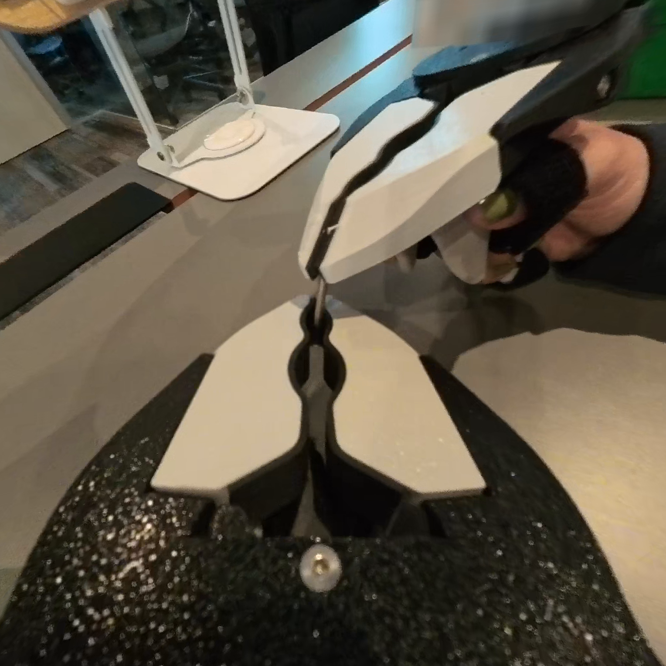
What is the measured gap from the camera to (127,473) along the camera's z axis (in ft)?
0.212

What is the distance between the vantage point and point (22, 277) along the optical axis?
1.045 feet

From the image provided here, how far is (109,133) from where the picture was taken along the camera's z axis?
253.6 cm

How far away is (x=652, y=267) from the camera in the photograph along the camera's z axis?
16.7 cm

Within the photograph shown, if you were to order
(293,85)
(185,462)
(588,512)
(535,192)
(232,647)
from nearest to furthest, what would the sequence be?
1. (232,647)
2. (185,462)
3. (535,192)
4. (588,512)
5. (293,85)

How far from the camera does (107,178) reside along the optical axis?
418mm

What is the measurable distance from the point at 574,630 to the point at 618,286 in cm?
19.9

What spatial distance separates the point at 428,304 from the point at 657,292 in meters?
0.110

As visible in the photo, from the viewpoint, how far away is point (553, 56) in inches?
4.36

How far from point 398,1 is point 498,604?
0.859 meters

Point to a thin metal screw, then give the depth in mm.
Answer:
(320, 290), 112 mm

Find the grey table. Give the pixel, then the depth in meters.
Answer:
(79, 381), 0.229 meters

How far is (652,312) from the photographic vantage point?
0.187 metres

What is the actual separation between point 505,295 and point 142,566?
211mm

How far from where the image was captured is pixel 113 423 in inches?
8.07

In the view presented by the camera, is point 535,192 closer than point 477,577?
No

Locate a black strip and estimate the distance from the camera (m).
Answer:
[34, 258], 0.336 m

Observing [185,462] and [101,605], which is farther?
[185,462]

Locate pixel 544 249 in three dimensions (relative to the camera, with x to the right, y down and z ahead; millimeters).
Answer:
(105, -43, 181)

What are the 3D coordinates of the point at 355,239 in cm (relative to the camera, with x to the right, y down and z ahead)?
(0.6, -2.7, 9.8)
